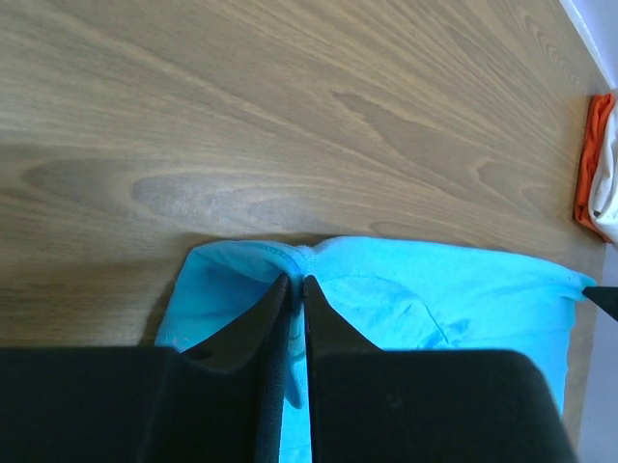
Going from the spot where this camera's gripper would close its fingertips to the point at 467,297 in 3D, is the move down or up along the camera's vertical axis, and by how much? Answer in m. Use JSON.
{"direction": "down", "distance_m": 0.037}

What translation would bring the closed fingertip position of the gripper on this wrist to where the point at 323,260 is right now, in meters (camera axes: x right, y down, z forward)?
(0.013, -0.004, 0.069)

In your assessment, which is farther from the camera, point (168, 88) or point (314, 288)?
point (168, 88)

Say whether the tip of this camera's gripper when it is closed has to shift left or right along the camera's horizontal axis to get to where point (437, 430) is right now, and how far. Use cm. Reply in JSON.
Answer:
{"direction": "right", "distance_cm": 1.6}

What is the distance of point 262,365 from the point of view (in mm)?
80

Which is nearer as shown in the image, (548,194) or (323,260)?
(323,260)

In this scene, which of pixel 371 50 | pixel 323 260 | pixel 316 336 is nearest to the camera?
pixel 316 336

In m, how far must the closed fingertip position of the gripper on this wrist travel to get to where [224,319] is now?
0.048

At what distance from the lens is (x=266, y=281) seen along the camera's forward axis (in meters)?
0.165

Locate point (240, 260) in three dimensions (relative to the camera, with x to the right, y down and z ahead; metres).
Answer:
(-0.031, 0.011, 0.168)

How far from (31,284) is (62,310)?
0.57 inches

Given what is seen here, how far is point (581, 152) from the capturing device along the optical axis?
0.550 m

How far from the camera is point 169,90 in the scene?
16.2cm

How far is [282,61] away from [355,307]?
0.153m

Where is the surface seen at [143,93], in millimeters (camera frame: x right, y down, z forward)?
(-69, -59, 155)

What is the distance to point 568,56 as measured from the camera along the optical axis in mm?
479

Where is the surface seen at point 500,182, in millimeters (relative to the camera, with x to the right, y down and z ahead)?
(192, -54, 382)

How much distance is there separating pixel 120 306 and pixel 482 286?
315mm

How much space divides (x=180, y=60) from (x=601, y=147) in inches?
23.71

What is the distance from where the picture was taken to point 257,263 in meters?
0.164

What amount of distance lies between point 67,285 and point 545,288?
51.1 centimetres

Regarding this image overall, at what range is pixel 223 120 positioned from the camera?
0.179 meters

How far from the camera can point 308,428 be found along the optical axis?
8.77 inches

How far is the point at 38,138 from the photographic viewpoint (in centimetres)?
13.3

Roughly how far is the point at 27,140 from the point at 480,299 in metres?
0.362

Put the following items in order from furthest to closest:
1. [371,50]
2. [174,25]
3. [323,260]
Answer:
[371,50] > [323,260] > [174,25]

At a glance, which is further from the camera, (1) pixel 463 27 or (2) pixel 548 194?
(2) pixel 548 194
